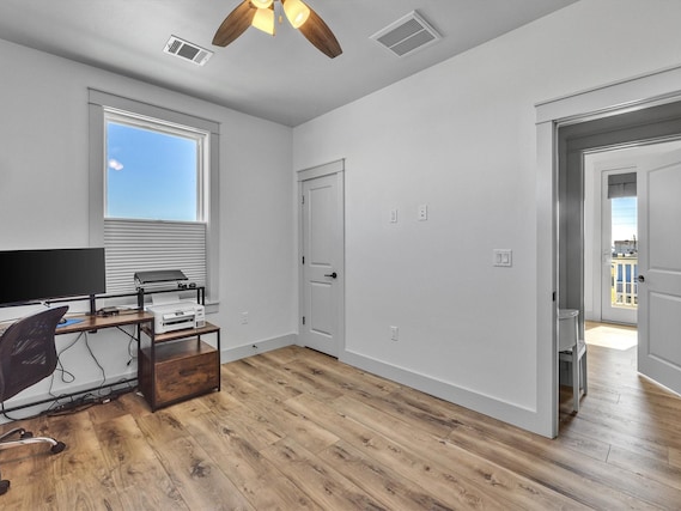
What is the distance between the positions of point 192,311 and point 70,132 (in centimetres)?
172

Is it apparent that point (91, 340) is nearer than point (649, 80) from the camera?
No

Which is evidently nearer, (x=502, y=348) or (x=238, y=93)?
(x=502, y=348)

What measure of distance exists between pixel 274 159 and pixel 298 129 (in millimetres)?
504

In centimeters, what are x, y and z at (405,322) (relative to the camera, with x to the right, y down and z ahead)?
(59, 61, 301)

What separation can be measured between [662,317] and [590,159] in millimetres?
3365

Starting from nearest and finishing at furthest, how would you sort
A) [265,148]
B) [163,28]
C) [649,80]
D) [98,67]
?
[649,80] → [163,28] → [98,67] → [265,148]

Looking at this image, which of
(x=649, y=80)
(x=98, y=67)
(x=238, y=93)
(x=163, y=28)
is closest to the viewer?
(x=649, y=80)

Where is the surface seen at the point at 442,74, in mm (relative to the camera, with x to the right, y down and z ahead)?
(833, -1477, 2693)

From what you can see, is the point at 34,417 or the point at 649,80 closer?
the point at 649,80

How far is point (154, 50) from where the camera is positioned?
2.52 m

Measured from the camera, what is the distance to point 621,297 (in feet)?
16.8

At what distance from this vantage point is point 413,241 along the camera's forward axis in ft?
9.60

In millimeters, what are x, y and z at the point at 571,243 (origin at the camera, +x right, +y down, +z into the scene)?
(2113, -110, 3001)

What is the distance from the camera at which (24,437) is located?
216 centimetres

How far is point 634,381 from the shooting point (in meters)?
2.97

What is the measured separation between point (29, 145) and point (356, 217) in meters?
2.70

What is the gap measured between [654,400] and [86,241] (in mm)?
4767

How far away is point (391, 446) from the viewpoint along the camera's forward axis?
207 cm

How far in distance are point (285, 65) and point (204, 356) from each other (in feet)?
8.32

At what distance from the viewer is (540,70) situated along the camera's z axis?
2182 millimetres

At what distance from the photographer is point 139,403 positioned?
8.77ft

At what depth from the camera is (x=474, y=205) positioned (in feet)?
8.28
